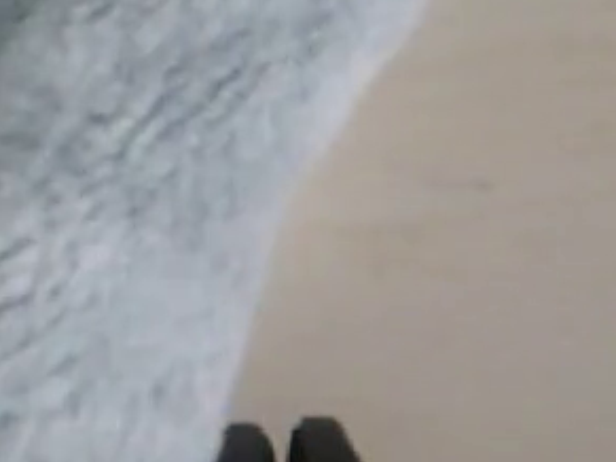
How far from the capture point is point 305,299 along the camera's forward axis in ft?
0.433

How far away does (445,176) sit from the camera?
0.404ft

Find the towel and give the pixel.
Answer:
(75, 308)

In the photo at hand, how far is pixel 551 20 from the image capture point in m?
0.115

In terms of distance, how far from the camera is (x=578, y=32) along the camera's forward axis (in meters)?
0.115

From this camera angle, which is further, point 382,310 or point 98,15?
point 382,310

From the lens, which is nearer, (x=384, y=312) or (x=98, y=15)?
(x=98, y=15)

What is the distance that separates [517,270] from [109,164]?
0.165 ft

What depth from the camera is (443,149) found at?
12.2 centimetres

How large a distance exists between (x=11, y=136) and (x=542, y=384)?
70mm

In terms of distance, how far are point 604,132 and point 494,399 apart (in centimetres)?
3.6

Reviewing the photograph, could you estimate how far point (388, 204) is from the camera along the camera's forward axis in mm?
126

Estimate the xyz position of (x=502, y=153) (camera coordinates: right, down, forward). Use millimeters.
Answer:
(22, -9, 121)

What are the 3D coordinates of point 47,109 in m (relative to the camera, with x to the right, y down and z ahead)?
(-0.026, -0.012, 0.104)

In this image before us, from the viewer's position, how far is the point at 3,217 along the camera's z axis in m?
0.104

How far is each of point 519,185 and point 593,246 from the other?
0.011m

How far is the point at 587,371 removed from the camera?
0.418ft
